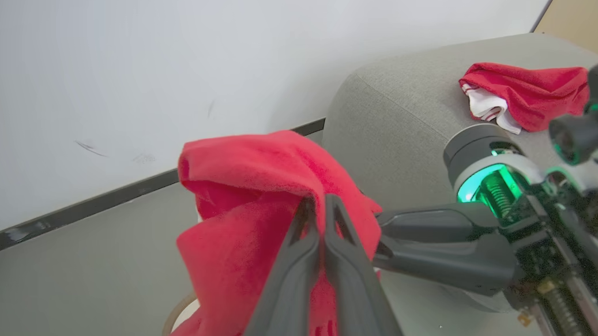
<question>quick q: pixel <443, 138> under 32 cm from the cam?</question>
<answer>nope</answer>
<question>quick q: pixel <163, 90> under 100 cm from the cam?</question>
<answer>yep</answer>
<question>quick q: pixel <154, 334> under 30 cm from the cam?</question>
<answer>nope</answer>
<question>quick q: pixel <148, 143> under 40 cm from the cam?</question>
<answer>nope</answer>
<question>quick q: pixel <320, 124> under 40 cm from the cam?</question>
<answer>nope</answer>
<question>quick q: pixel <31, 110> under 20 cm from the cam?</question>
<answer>nope</answer>
